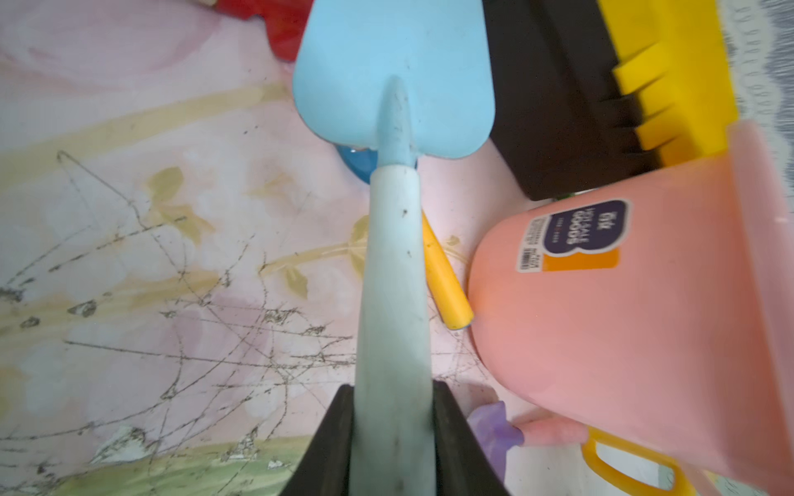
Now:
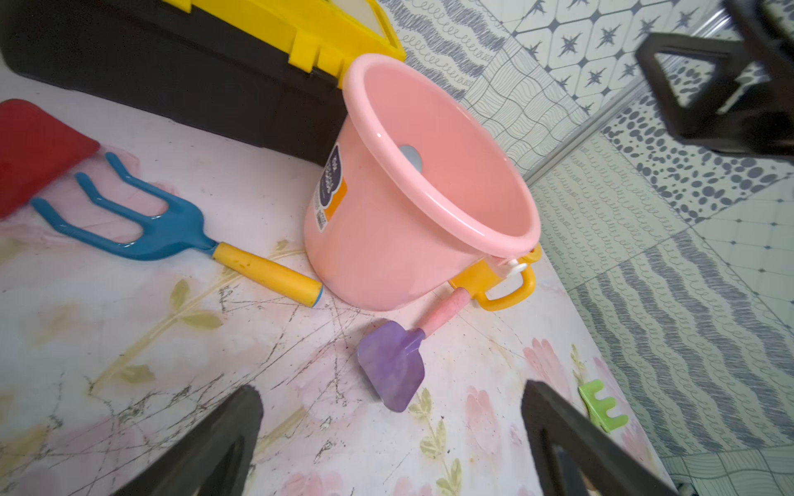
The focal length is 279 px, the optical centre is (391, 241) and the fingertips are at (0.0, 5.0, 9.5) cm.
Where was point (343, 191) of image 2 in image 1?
[604, 261]
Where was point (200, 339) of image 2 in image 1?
[353, 286]
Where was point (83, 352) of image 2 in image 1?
[274, 228]
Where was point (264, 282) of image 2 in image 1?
[428, 272]
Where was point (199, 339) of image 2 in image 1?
[353, 286]
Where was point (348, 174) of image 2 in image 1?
[631, 250]
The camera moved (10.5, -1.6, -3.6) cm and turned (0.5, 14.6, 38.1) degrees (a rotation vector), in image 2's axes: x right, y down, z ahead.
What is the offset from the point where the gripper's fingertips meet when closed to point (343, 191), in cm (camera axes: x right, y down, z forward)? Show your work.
In image 1: (604, 261)
Lens distortion: small
Without the rotation = (604, 261) rotated by (-0.5, -14.6, -38.1) degrees = (485, 164)
Shift in x = 485 - 343 = 142 px
Pixels from centre = 485 - 391 = 94 px
Depth = (focal length * move right - pixels from centre * move ahead) / shift = (279 * 10.5 - 94 * (-3.6)) / 142 = (2929.5 - (-338.4)) / 142 = 3267.9 / 142 = 23.0 cm
Right of the camera ≈ -4.0 cm
Down from the camera ≈ -3.9 cm
Offset = (right, down, depth) - fingertips = (-4.0, -3.9, 23.0) - (0.0, 5.0, 9.5) = (-4.0, -8.9, 13.5) cm
Between the fingers? no
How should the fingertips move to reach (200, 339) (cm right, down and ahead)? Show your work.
In image 1: (353, 286)
Lens distortion: small
Without the rotation = (353, 286) rotated by (-0.5, -14.6, -38.1) degrees = (322, 329)
Shift in x = 322 - 200 = 122 px
Pixels from centre = 322 - 391 = -69 px
Depth = (focal length * move right - pixels from centre * move ahead) / shift = (279 * 10.5 - (-69) * (-3.6)) / 122 = (2929.5 - 248.4) / 122 = 2681.1 / 122 = 22.0 cm
Right of the camera ≈ -15.1 cm
Down from the camera ≈ 7.2 cm
Offset = (right, down, depth) - fingertips = (-15.1, 7.2, 22.0) - (0.0, 5.0, 9.5) = (-15.1, 2.2, 12.5) cm
Between the fingers? no
